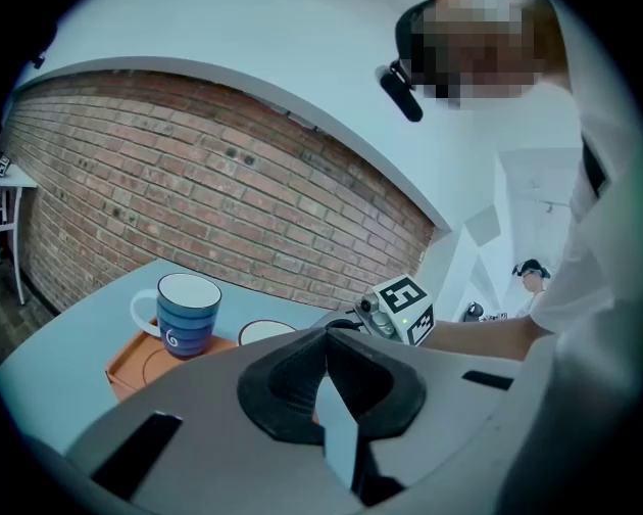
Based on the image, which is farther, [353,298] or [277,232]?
[353,298]

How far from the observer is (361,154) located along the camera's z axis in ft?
1.730

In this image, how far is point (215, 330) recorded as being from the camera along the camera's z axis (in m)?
0.296

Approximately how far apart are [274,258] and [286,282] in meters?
0.111

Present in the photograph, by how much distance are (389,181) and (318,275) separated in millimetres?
558

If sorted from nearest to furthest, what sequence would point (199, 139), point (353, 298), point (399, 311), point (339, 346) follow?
point (339, 346) → point (399, 311) → point (199, 139) → point (353, 298)

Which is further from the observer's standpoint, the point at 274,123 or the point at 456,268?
the point at 456,268

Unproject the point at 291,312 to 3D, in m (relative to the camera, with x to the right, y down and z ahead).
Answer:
(-0.109, 0.199, 0.537)

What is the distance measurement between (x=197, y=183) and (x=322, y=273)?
0.576m

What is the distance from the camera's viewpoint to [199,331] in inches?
5.27

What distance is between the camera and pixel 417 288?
18.3cm

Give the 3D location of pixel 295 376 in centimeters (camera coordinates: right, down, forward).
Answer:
(-1.3, 6.1, 6.8)

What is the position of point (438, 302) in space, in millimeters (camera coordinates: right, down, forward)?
(662, 261, 733)

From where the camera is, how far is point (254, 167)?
0.463m

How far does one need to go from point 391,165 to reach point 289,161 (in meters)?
0.385

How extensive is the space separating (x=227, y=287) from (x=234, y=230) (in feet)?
0.661

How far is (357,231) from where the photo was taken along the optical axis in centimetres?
66.1

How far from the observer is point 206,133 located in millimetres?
369

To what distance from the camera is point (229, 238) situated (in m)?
0.487

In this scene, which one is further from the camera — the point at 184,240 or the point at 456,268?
the point at 456,268

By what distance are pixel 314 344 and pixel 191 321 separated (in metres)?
0.133

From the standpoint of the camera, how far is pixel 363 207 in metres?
0.647

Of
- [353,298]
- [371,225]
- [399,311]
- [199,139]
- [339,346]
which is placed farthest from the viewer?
[353,298]
